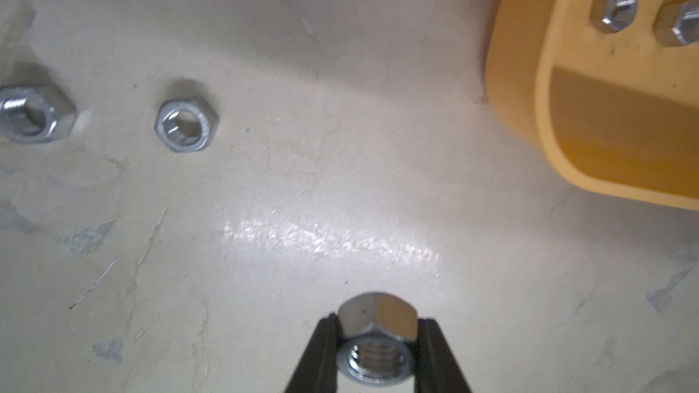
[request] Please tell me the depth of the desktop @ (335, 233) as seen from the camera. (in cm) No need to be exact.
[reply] Approx. 19 cm
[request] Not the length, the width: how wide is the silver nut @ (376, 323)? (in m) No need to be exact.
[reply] Approx. 0.02 m
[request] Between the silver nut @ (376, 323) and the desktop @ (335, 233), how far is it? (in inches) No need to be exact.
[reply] Approx. 4 in
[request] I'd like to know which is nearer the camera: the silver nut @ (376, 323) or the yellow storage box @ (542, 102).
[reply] The silver nut
